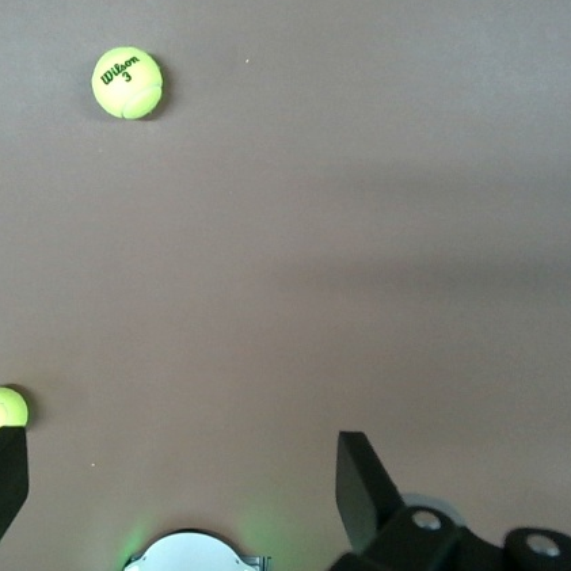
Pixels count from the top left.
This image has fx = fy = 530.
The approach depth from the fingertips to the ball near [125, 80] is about 351 millimeters.
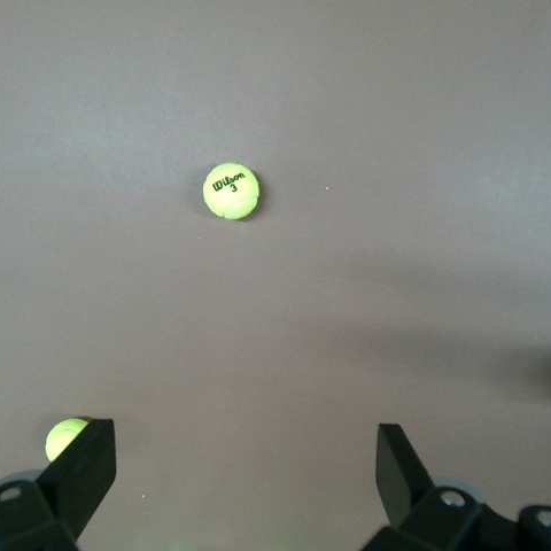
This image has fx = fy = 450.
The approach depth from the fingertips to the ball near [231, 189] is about 378 millimeters.
